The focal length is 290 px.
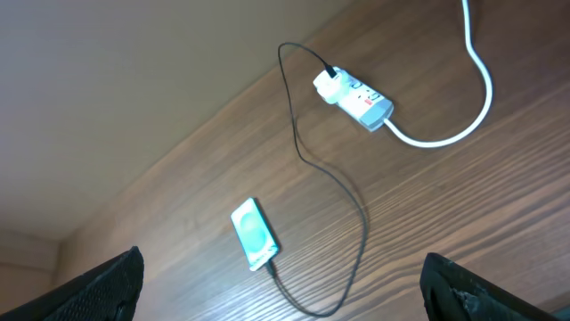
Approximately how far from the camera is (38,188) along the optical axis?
0.871 m

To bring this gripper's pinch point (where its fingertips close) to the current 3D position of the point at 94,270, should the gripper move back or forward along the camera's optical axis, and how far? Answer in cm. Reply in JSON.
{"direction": "back", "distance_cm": 2.0}

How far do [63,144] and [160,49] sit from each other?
1.305 ft

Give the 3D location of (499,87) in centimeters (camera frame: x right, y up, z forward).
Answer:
(35.1, 11.6, 46.2)

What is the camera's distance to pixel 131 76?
725 millimetres

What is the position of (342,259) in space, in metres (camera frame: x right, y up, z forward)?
(0.100, -0.165, 0.478)

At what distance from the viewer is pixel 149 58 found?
0.710 metres

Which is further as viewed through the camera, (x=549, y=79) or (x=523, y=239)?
(x=549, y=79)

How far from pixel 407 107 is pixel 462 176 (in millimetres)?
164

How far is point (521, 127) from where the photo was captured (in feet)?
1.381

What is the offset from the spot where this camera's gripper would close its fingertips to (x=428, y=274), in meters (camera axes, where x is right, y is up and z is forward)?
(0.047, -0.001, -0.004)

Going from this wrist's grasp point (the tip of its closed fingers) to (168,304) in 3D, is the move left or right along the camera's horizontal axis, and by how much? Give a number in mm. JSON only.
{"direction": "left", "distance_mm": 253}

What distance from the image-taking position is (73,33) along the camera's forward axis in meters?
0.622

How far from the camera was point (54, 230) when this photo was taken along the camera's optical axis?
1.013m

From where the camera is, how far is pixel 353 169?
0.541 metres

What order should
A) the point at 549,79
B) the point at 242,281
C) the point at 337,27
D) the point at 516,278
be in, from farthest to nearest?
the point at 337,27
the point at 242,281
the point at 549,79
the point at 516,278

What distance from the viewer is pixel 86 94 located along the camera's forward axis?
0.723 metres

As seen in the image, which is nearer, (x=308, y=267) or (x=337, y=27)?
(x=308, y=267)

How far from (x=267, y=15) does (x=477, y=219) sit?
0.637 m

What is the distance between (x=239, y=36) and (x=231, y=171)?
0.350 metres

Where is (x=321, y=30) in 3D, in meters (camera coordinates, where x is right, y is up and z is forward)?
(0.105, 0.350, 0.784)

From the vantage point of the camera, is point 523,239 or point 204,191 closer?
point 523,239

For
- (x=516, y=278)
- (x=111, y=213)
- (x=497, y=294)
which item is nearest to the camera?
(x=497, y=294)

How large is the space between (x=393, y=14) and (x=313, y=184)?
44.0cm

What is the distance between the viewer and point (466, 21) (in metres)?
0.533

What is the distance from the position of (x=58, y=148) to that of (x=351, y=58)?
0.825m

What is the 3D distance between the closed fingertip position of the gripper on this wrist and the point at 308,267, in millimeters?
439
